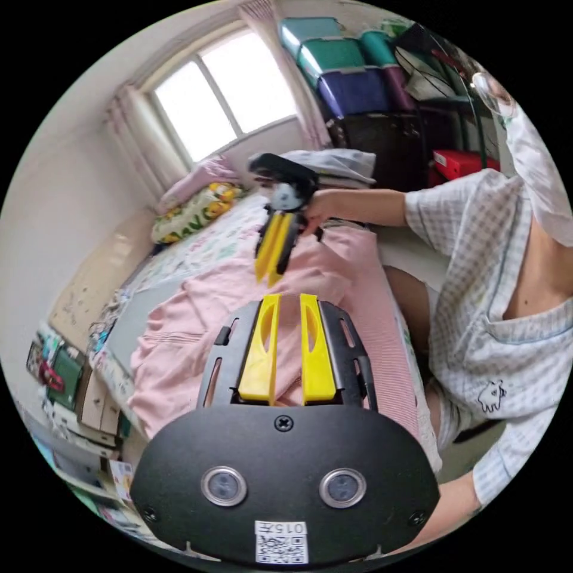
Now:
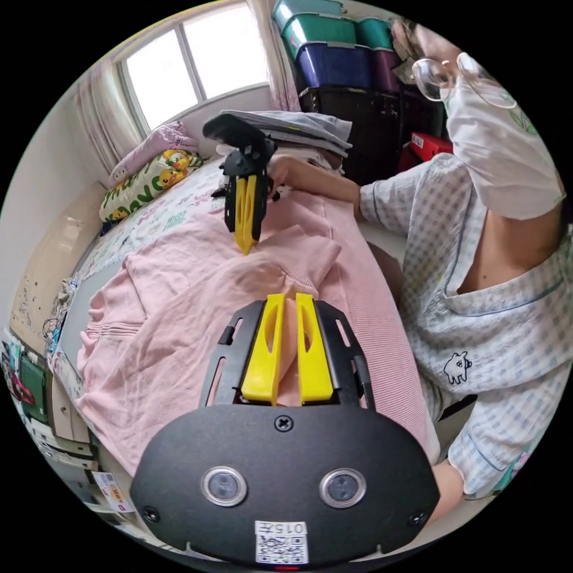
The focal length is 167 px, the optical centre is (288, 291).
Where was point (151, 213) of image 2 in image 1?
[203, 242]
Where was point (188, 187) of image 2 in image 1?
[236, 219]
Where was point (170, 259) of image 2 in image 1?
[225, 286]
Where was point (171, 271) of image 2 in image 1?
[227, 296]
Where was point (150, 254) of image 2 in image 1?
[206, 280]
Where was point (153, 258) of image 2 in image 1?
[210, 284]
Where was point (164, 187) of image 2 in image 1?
[212, 217]
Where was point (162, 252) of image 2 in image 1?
[218, 280]
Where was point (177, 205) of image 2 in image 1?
[227, 237]
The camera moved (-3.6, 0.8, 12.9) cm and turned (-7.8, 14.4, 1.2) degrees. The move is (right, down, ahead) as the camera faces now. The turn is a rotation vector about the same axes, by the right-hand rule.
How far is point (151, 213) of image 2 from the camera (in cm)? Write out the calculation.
Match in image 1: (203, 242)
Lens distortion: too large to triangulate
Estimated depth ≈ 109.2 cm
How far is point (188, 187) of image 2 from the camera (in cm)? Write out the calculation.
Match in image 1: (236, 219)
Lens distortion: too large to triangulate
Estimated depth ≈ 120.2 cm
